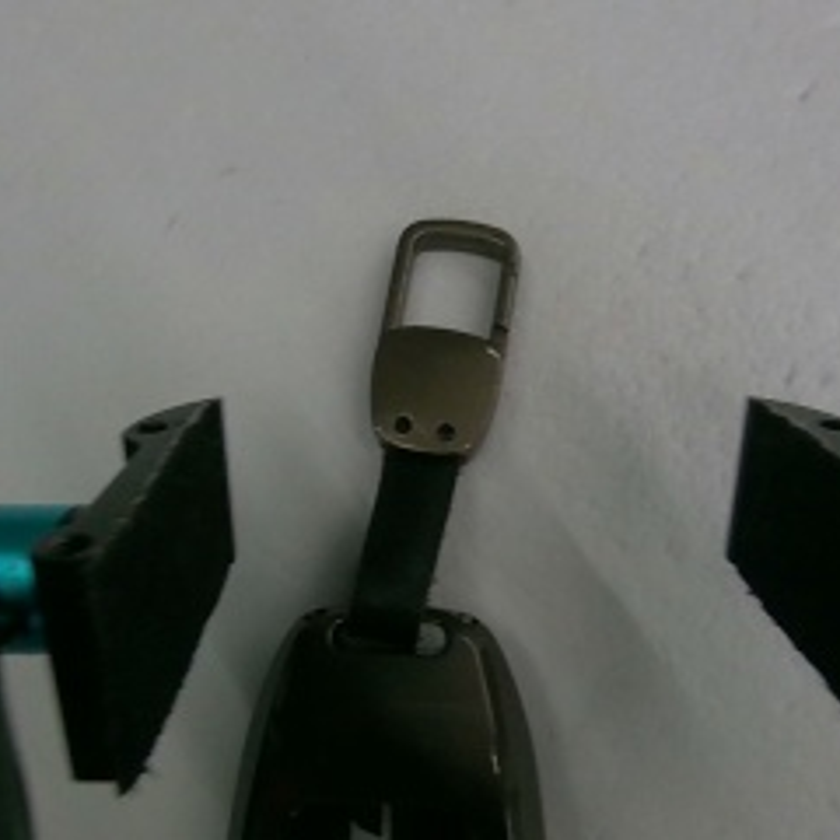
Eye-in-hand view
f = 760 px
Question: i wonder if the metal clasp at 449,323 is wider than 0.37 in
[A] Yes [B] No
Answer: [A]

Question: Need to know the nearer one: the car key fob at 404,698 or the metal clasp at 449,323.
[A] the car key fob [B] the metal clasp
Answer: [A]

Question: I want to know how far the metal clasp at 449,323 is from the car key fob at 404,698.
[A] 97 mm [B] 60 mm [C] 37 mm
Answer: [B]

